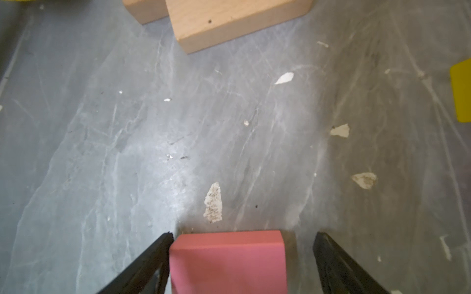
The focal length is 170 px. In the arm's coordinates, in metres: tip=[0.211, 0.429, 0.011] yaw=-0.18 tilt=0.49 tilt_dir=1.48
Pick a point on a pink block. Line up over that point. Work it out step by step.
Pink block: at (218, 262)
Going straight down, the gripper lands at: (241, 242)
Gap right in the image ~ -0.012 m
Gap up in the image ~ -0.003 m
Image right, in the arm's axes = (cos(yaw), sin(yaw)) = (cos(-0.18), sin(-0.18)) = (0.984, -0.179)
Image up, in the arm's axes = (-sin(yaw), cos(yaw)) = (0.179, 0.984)
Move = gap right * image right + gap up * image up = -0.012 * (0.984, -0.179) + (-0.003) * (0.179, 0.984) = (-0.012, -0.001) m
Goal = tip + move = (0.211, 0.429) + (-0.012, -0.001) = (0.199, 0.428) m
Distance to move = sqrt((-0.012)**2 + (-0.001)**2) = 0.012 m
Already lined up (within 0.02 m)? 0.012 < 0.02, so yes
